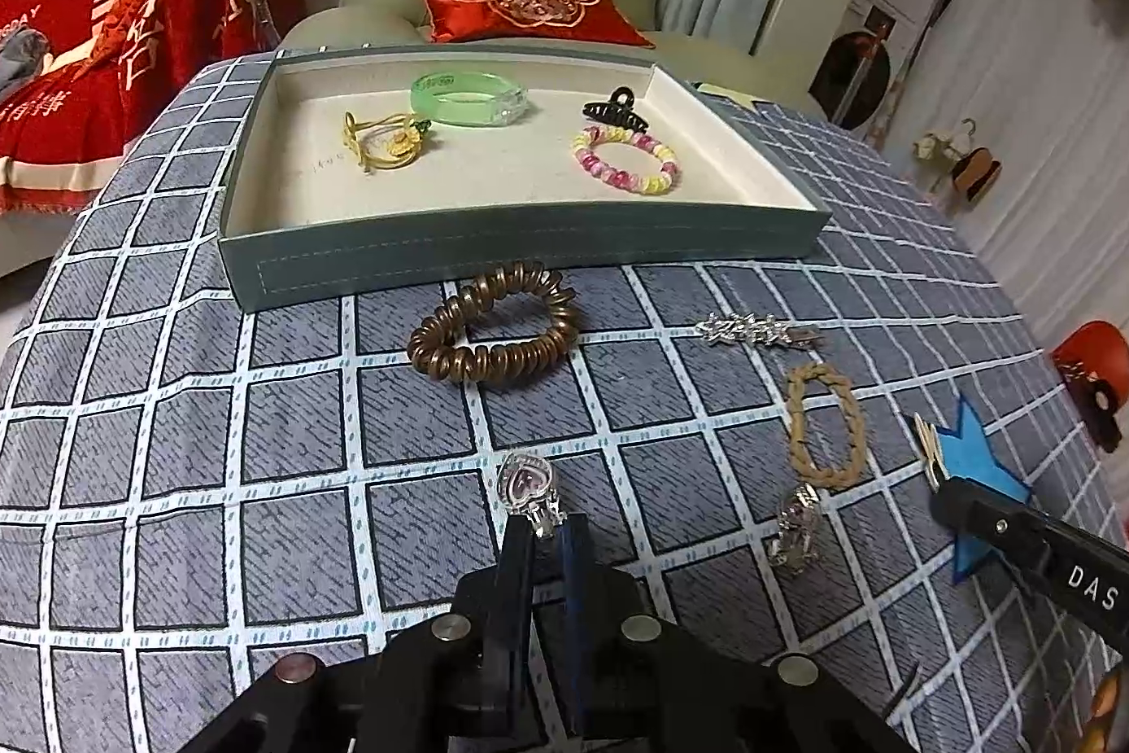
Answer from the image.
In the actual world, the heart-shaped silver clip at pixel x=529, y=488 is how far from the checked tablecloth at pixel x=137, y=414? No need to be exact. Best guess: 0.14 meters.
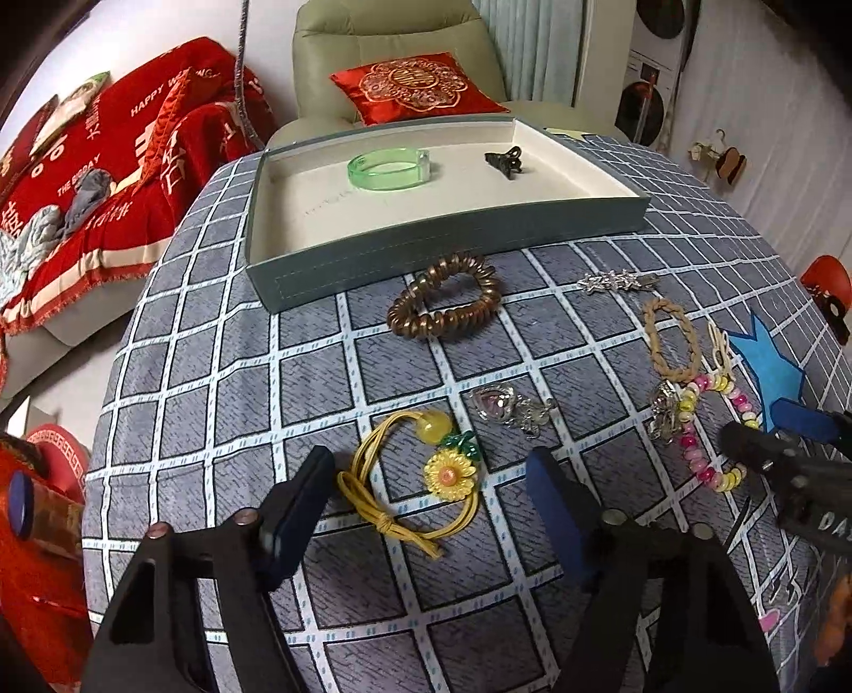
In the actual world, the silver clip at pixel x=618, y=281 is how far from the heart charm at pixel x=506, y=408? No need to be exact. Best guess: 0.12 meters.
